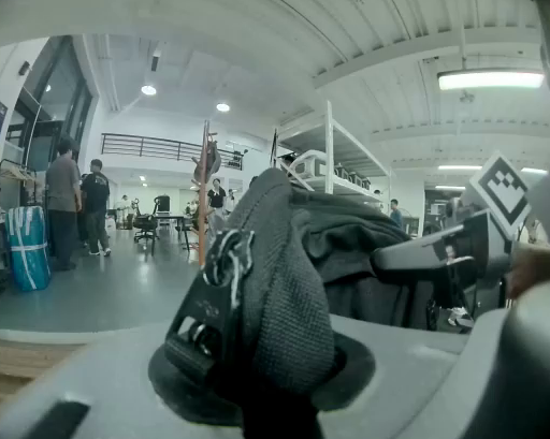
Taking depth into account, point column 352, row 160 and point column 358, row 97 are 1.07 m apart.
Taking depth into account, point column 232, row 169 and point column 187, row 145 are 2.20 m apart.
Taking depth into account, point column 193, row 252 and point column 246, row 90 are 5.72 m apart.
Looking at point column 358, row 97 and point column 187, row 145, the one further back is point column 187, row 145.
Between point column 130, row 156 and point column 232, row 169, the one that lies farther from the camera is point column 232, row 169.
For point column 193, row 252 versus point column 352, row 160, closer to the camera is point column 352, row 160.
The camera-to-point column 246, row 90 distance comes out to 4.92 m.
